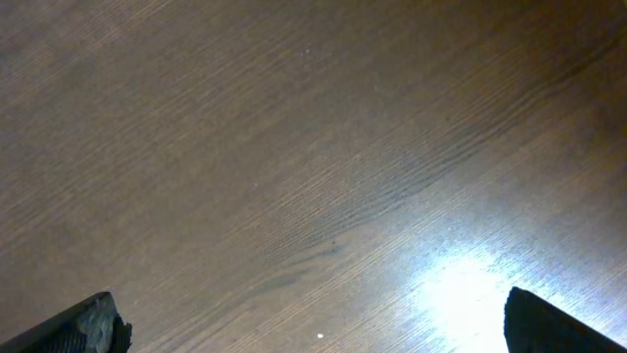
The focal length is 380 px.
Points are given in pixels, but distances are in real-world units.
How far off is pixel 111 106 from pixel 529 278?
43.2cm

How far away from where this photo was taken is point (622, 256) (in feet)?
1.275

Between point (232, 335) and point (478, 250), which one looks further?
point (478, 250)

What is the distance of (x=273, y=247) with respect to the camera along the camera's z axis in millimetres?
348

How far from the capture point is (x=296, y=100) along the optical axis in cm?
34.7

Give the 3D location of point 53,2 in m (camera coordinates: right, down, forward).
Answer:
(-0.231, -0.154, 0.320)

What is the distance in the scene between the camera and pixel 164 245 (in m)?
0.336

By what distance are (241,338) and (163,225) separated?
12.8cm

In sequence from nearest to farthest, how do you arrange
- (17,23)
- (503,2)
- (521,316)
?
1. (521,316)
2. (17,23)
3. (503,2)

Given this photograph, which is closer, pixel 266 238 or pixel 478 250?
pixel 266 238

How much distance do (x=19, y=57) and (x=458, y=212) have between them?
1.402 feet

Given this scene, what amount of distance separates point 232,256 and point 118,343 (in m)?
0.260

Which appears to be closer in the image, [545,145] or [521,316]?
[521,316]

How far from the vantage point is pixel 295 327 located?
0.352 m

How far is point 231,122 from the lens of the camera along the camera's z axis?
34.1cm

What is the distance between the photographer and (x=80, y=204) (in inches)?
12.82

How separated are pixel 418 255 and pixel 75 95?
35.0cm

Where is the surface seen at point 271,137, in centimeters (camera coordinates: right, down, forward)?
(-3.9, -3.6, 34.5)

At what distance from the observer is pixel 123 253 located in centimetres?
33.1

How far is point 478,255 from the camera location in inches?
14.62

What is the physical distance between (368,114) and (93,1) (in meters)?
0.268

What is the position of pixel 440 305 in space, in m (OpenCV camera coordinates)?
(0.124, 0.125, 0.368)

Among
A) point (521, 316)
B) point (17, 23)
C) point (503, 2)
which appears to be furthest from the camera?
point (503, 2)
